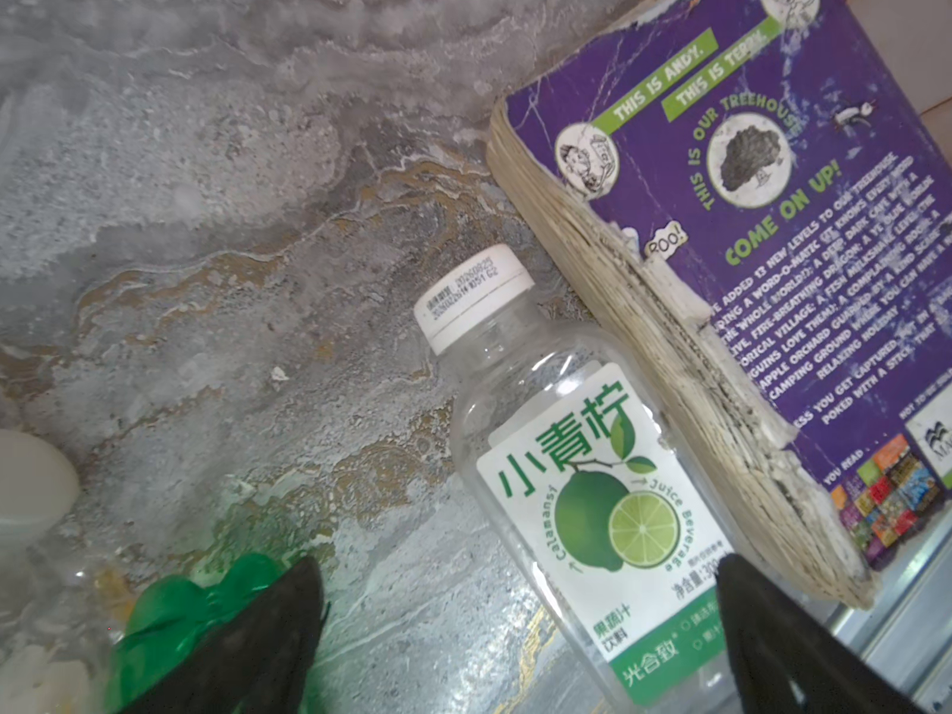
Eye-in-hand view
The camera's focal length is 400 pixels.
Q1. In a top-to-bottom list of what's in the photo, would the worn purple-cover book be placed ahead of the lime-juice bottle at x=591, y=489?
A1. yes

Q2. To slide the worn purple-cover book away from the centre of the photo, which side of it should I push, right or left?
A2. left

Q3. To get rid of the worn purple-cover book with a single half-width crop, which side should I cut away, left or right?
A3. right

